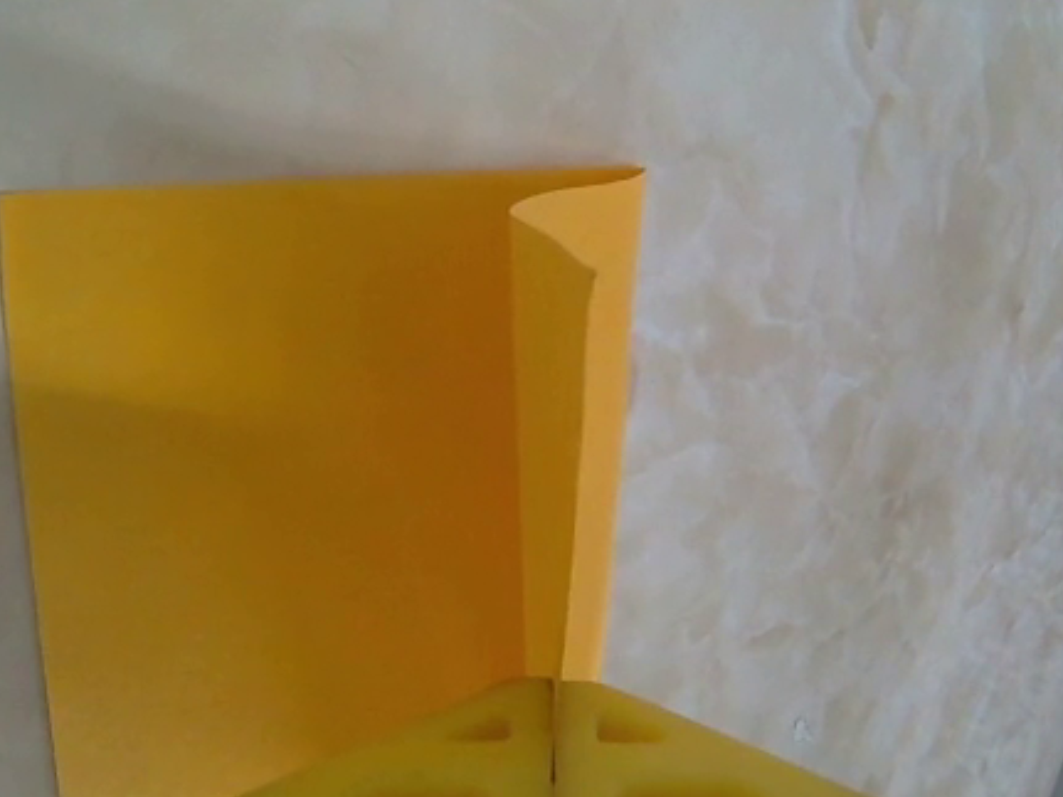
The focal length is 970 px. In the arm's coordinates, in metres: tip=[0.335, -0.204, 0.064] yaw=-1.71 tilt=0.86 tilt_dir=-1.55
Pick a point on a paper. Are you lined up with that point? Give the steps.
Paper: at (324, 405)
Where the gripper would land if lowered vertically: (277, 563)
Error right in the picture ≈ 0.009 m
Error up in the picture ≈ 0.019 m
Picture right, in the arm's axes = (cos(yaw), sin(yaw)) = (cos(-1.71), sin(-1.71)) = (-0.139, -0.990)
Picture up, in the arm's axes = (-sin(yaw), cos(yaw)) = (0.990, -0.139)
Move = error right × picture right + error up × picture up = 0.009 × (-0.139, -0.990) + 0.019 × (0.990, -0.139) = (0.018, -0.012) m
Target = tip + move = (0.335, -0.204) + (0.018, -0.012) = (0.353, -0.216) m
Distance to move = √(0.018² + (-0.012)²) = 0.022 m
Lined up (within 0.02 m)? 0.022 ≥ 0.02, so no
